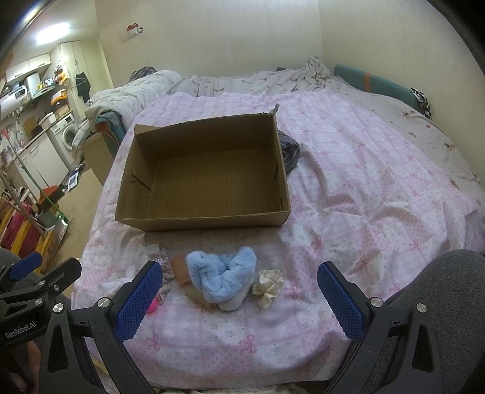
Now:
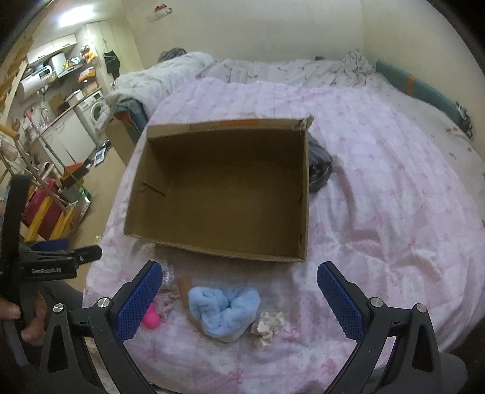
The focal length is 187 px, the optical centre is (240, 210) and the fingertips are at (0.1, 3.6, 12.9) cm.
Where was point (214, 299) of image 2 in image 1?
[211, 261]
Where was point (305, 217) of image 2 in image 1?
[284, 183]
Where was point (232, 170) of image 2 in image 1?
[210, 160]
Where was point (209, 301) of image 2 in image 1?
[207, 262]
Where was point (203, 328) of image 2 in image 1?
[204, 294]
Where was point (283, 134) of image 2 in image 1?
[255, 120]
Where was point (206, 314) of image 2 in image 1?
[207, 277]
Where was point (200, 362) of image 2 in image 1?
[206, 337]
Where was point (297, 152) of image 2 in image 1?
[267, 134]
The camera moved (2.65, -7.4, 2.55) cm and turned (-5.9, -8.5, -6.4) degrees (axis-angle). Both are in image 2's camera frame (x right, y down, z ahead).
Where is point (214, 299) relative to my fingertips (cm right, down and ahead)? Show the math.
In image 1: (211, 261)
Lens distortion: too large to triangulate
Depth by eye ≈ 21.6 cm
Right of the camera ≈ -3.4 cm
Down from the camera ≈ 11.4 cm
Offset = (right, down, depth) - fingertips = (-3.4, 11.4, 21.6) - (0.1, 3.6, 12.9) = (-3.5, 7.8, 8.7) cm
Is that point where the fingertips would close? no
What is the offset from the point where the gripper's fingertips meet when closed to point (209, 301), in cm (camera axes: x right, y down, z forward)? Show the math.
In image 1: (207, 262)
Lens distortion: too large to triangulate
Depth by eye ≈ 20.9 cm
Right of the camera ≈ -3.9 cm
Down from the camera ≈ 11.2 cm
Offset = (right, down, depth) - fingertips = (-3.9, 11.2, 20.9) - (0.1, 3.6, 12.9) = (-4.0, 7.6, 8.0) cm
Is that point where the fingertips would close? no
